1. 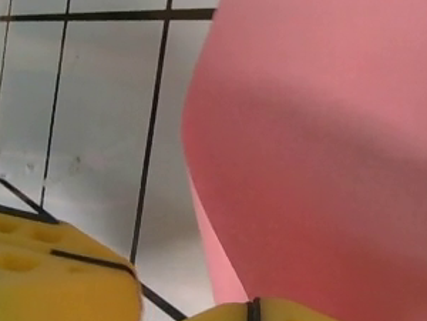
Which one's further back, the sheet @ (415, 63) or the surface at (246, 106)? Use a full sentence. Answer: Of the sheet @ (415, 63) and the surface at (246, 106), the more distant from the viewpoint is the surface at (246, 106).
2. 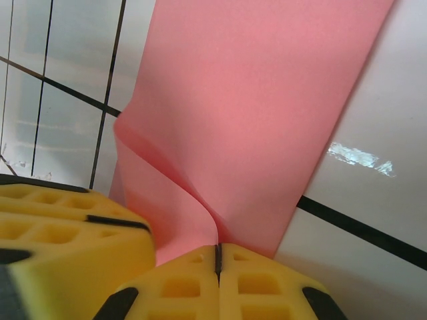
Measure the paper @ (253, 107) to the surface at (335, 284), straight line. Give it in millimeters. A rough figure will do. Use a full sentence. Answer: In the real scene, the paper @ (253, 107) and the surface at (335, 284) are separated by 58 millimetres, point to point.
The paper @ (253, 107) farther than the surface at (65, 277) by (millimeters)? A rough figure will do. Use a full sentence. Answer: Seen from the camera, the paper @ (253, 107) lies further off than the surface at (65, 277) by about 22 millimetres.
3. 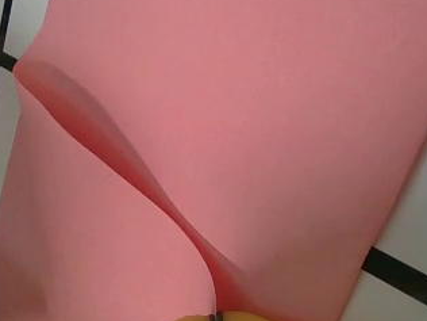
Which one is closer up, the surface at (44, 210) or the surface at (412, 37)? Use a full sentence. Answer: Out of the surface at (44, 210) and the surface at (412, 37), closest to the camera is the surface at (412, 37).
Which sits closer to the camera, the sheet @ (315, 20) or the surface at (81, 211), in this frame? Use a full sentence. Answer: Between the sheet @ (315, 20) and the surface at (81, 211), the one more in the foreground is the sheet @ (315, 20).
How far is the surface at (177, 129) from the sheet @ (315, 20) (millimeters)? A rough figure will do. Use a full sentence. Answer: The direct distance between the surface at (177, 129) and the sheet @ (315, 20) works out to 34 millimetres.
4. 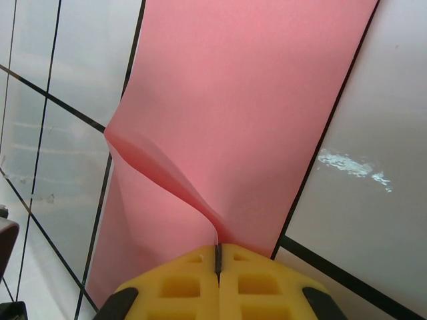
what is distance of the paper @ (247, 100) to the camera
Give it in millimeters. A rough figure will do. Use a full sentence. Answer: Looking through the camera, the paper @ (247, 100) is about 90 millimetres away.
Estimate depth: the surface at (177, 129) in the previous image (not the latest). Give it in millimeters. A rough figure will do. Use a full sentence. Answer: The surface at (177, 129) in the previous image (not the latest) lies at roughly 104 millimetres from the camera.
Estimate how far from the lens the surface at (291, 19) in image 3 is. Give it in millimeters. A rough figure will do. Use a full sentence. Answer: The camera is separated from the surface at (291, 19) in image 3 by 88 millimetres.
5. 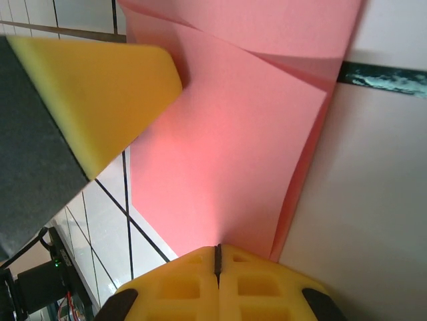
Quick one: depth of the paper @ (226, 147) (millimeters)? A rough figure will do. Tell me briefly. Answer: Measured from the camera, the paper @ (226, 147) is 81 millimetres away.
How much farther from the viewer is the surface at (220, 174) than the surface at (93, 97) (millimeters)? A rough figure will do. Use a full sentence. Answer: Taking the surface at (93, 97) as the reference, the surface at (220, 174) is farther away by 23 millimetres.
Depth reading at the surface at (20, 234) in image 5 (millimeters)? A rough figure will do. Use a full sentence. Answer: The z-distance from the camera to the surface at (20, 234) in image 5 is 69 millimetres.
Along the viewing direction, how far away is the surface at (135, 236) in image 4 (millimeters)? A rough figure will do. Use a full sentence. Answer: The surface at (135, 236) in image 4 appears at a camera distance of 129 millimetres.
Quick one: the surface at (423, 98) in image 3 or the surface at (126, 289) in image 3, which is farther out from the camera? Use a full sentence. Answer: Between the surface at (126, 289) in image 3 and the surface at (423, 98) in image 3, the more distant from the lens is the surface at (126, 289) in image 3.
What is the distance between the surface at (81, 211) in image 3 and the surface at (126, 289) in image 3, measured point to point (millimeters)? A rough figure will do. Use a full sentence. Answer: The straight-line distance between the surface at (81, 211) in image 3 and the surface at (126, 289) in image 3 is 21 millimetres.
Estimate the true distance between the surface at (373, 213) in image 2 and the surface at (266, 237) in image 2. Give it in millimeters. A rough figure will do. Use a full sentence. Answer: In the real scene, the surface at (373, 213) in image 2 and the surface at (266, 237) in image 2 are separated by 32 millimetres, point to point.
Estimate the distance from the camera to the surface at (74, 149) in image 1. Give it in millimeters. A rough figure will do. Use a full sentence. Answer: The camera is separated from the surface at (74, 149) in image 1 by 267 millimetres.
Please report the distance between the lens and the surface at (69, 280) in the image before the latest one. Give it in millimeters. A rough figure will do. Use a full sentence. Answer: By my estimate, the surface at (69, 280) in the image before the latest one is 176 millimetres from the camera.
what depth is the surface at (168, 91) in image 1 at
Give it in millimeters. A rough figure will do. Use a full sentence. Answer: The range from the camera to the surface at (168, 91) in image 1 is 203 millimetres.
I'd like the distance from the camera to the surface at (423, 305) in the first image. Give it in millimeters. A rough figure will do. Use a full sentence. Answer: The photo places the surface at (423, 305) in the first image at a depth of 117 millimetres.
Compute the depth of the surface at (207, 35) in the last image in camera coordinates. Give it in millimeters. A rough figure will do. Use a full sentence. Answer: From the lens, the surface at (207, 35) in the last image is about 76 millimetres away.
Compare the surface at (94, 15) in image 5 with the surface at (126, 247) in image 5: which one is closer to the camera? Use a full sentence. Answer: Comparing the surface at (94, 15) in image 5 and the surface at (126, 247) in image 5, the smaller distance from the camera belongs to the surface at (94, 15) in image 5.
